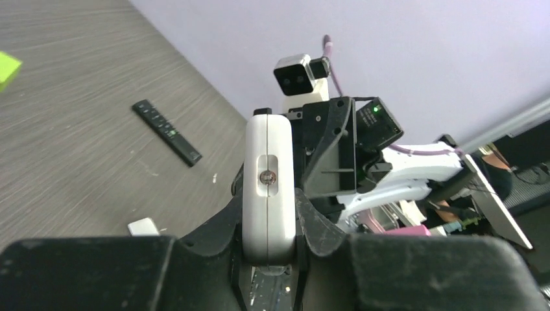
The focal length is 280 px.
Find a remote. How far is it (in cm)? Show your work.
Position in the image: (146, 110)
Edge pixels: (138, 102), (196, 162)
Size in the image = √((196 - 138)² + (162 - 102)²) = 83 px
Real size ≈ 15.0 cm
Depth = focal length · real size / size in the image = 280 · 15.0 / 83 = 50.6 cm
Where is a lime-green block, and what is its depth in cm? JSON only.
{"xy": [8, 74], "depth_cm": 34.7}
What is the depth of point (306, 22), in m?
0.684
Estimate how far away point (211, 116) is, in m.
0.680
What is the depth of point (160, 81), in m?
0.608
